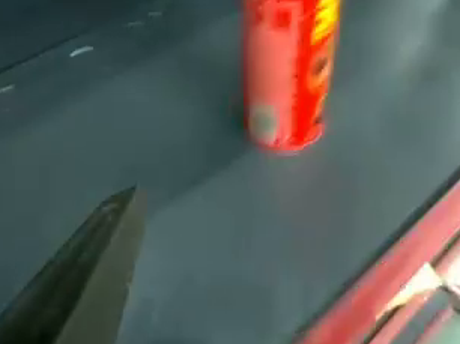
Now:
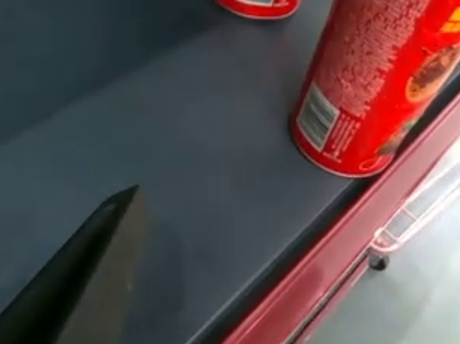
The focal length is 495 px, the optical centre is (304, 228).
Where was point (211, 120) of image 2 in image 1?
[267, 211]
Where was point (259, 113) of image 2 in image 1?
[304, 203]
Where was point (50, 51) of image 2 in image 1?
[157, 168]
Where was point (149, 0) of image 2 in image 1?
[226, 121]
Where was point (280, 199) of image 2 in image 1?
[316, 270]
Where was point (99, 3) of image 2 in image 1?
[191, 127]
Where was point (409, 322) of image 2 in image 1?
out of view
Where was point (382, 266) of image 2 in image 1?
out of view
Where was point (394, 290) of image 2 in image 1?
out of view
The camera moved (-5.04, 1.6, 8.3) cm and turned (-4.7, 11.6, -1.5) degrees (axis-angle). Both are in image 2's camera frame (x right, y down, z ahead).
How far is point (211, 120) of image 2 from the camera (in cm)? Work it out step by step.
Match in image 1: (267, 211)
Lens distortion: small
Without the rotation = (267, 211) rotated by (4.7, -11.6, 1.5) degrees = (164, 166)
Shift in x = 164 − 211 = -47 px
Pixels from centre = 164 − 304 = -140 px
Depth = (focal length × move right − pixels from centre × move ahead) / shift = (495 × (-5.04) − (-140) × 8.3) / (-47) = (-2494.8 − (-1162)) / (-47) = -1332.8 / (-47) = 28.4 cm
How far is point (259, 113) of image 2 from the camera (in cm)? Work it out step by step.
Match in image 1: (304, 203)
Lens distortion: small
Without the rotation = (304, 203) rotated by (4.7, -11.6, 1.5) degrees = (203, 160)
Shift in x = 203 − 259 = -56 px
Pixels from centre = 203 − 304 = -101 px
Depth = (focal length × move right − pixels from centre × move ahead) / shift = (495 × (-5.04) − (-101) × 8.3) / (-56) = (-2494.8 − (-838.3)) / (-56) = -1656.5 / (-56) = 29.6 cm
